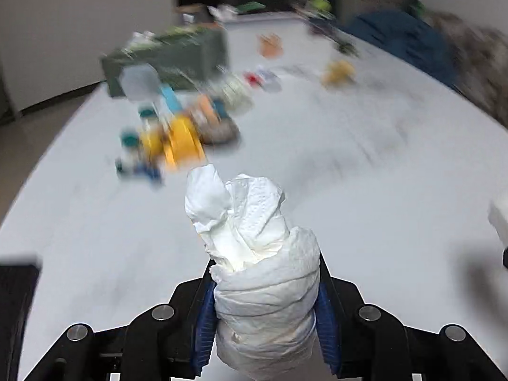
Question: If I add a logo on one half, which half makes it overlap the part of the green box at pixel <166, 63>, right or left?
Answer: left

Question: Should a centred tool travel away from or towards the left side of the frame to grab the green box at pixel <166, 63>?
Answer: towards

